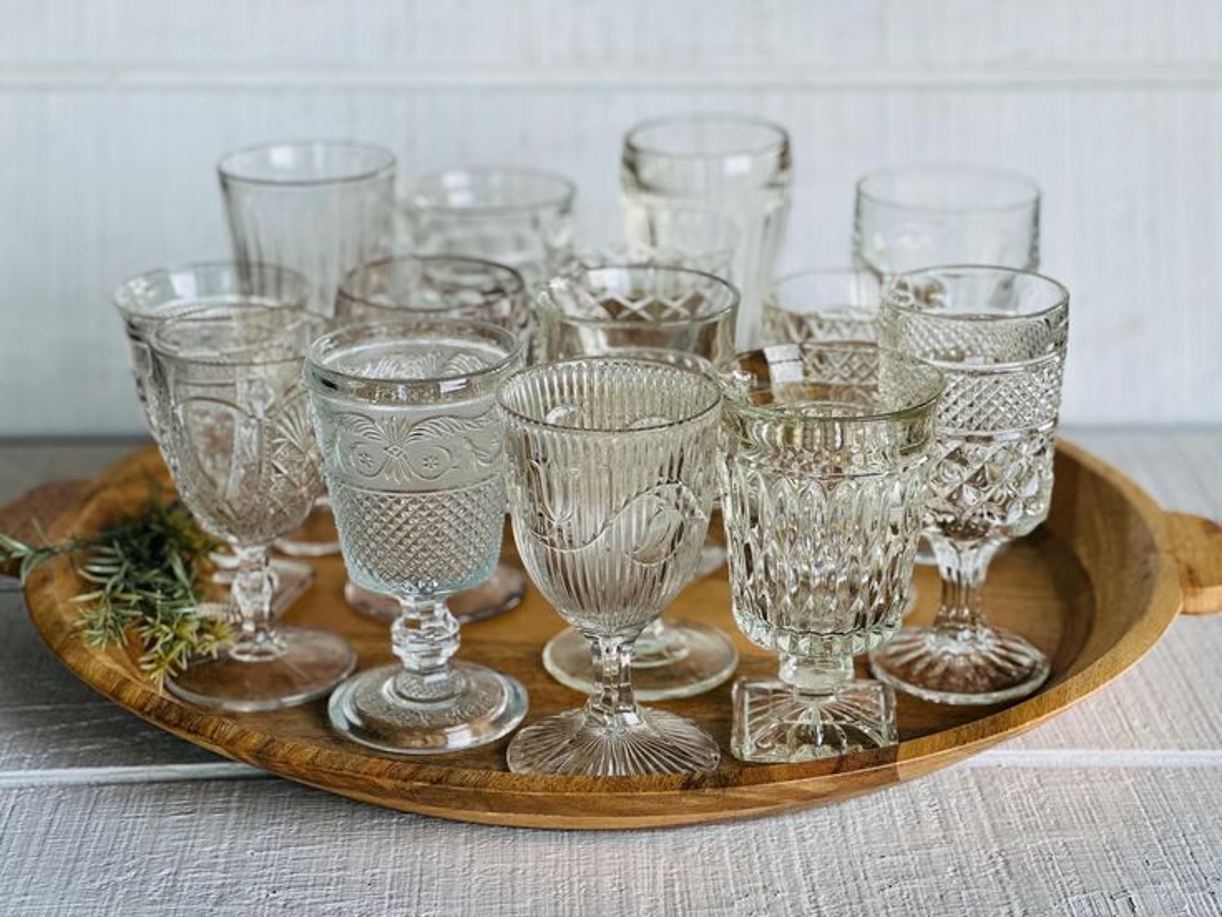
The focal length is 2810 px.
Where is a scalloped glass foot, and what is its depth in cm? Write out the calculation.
Pixel: (613, 746)
Endpoints: (505, 753), (716, 745)
Apparent size = √((716 - 505)² + (753 - 745)²) = 211 px
True size ≈ 7.4 cm
Depth = focal length × true size / apparent size = 2810 × 7.4 / 211 = 98.5 cm
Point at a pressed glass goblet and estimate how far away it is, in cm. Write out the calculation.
Pixel: (980, 464)
Endpoints: (963, 703), (990, 268)
Apparent size = √((990 - 963)² + (703 - 268)²) = 436 px
True size ≈ 16.0 cm
Depth = focal length × true size / apparent size = 2810 × 16.0 / 436 = 103.1 cm
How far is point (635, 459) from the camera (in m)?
0.929
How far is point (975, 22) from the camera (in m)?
1.351
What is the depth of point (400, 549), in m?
0.983
